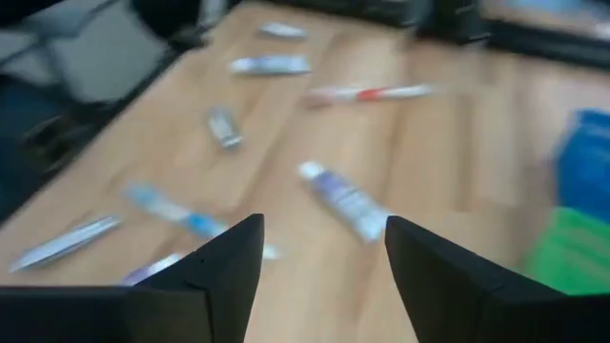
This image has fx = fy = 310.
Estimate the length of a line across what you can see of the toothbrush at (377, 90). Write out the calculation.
True size ≈ 18.2 cm
Endpoints: (303, 99), (430, 85)
Apparent size = √((430 − 303)² + (99 − 85)²) = 128 px
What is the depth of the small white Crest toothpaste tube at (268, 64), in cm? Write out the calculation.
True size ≈ 11.3 cm
Endpoints: (230, 64), (309, 64)
Apparent size = 309 − 230 = 79 px
Distance = focal length × true size ÷ apparent size = 310 × 11.3 ÷ 79 = 44.3 cm
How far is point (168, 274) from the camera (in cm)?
6.3
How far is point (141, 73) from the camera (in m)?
0.429
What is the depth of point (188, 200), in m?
0.310
